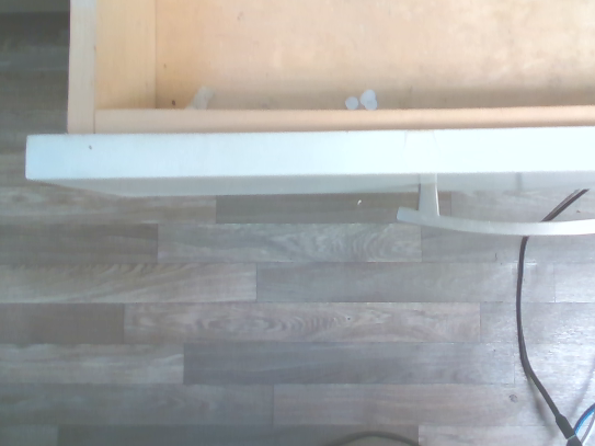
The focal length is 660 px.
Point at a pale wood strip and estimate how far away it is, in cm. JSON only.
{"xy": [149, 322], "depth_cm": 112.6}
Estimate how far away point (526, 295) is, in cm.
110.8
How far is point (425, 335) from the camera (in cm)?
111.0
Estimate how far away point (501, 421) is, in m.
1.10
